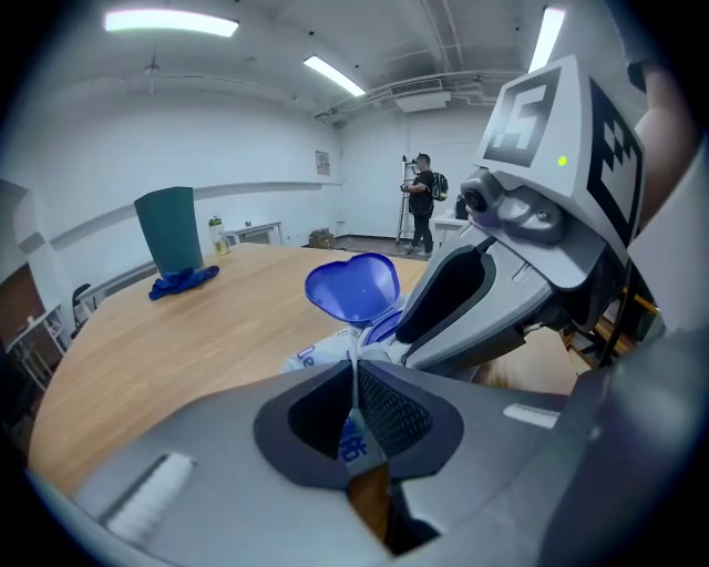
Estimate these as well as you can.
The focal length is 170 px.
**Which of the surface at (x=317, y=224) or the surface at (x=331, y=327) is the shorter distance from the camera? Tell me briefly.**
The surface at (x=331, y=327) is nearer the lens.

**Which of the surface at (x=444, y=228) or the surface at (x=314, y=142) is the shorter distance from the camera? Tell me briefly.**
The surface at (x=444, y=228) is nearer the lens.

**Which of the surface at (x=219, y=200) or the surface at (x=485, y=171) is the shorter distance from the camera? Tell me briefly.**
The surface at (x=485, y=171) is nearer the lens.

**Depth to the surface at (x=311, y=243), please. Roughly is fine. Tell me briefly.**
Close to 3.7 m.

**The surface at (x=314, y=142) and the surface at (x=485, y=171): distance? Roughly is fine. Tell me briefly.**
Around 4.3 m.

